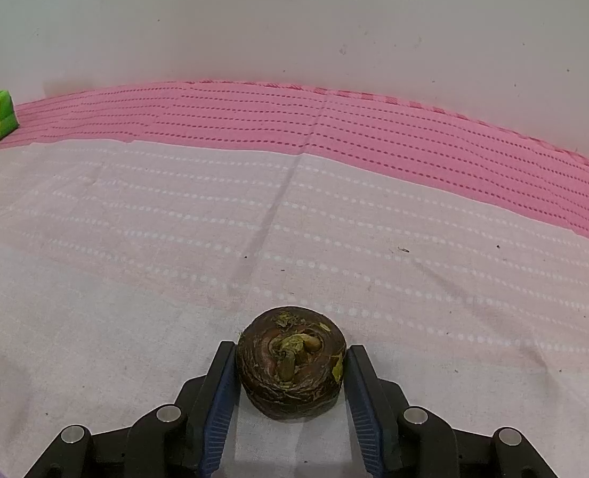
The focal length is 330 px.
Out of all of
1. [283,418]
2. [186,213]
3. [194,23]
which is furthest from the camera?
[194,23]

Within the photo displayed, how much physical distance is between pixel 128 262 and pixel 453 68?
1.144 feet

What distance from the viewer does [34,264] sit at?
15.3 cm

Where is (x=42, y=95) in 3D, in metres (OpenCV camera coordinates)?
(-0.413, -0.252, 0.387)

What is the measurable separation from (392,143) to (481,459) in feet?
0.795

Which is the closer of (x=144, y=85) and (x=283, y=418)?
(x=283, y=418)

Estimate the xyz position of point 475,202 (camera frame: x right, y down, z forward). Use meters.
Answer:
(0.130, -0.029, 0.211)

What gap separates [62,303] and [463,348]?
0.652 feet

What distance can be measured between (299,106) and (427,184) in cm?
14.8

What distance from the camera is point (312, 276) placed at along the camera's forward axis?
0.156 meters

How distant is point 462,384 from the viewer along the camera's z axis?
0.385ft

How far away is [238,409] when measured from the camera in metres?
0.109

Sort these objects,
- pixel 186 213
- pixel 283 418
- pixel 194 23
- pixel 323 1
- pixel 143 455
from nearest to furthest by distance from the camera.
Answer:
pixel 143 455
pixel 283 418
pixel 186 213
pixel 323 1
pixel 194 23

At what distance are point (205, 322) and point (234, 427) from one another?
4.8 cm

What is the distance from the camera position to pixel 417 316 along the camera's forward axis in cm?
14.2

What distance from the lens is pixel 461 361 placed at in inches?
4.94

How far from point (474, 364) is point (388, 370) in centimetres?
4.3

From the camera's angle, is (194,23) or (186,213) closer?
(186,213)

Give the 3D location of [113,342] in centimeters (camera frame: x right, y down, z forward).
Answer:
(-8.0, 4.4, 12.4)

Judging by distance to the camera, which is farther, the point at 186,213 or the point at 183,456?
the point at 186,213

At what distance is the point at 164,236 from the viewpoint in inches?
6.76

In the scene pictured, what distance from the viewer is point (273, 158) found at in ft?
0.749

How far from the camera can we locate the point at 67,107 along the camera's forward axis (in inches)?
13.24
